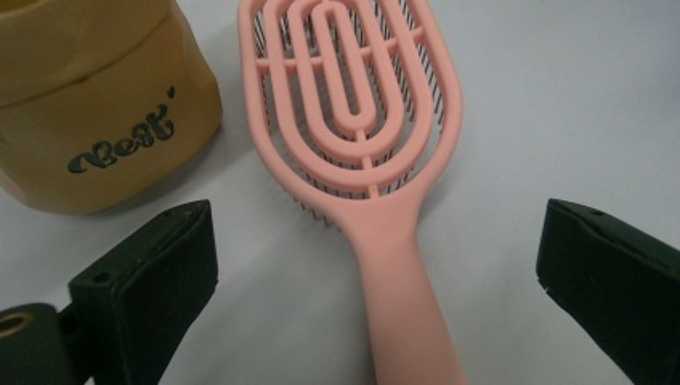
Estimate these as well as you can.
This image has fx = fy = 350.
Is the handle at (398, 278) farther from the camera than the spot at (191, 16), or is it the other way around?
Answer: The spot at (191, 16).
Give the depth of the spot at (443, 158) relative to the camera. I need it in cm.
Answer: About 11.3 centimeters.
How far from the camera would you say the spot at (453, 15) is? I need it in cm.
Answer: About 18.8 centimeters.
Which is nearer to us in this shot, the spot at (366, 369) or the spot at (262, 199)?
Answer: The spot at (366, 369).
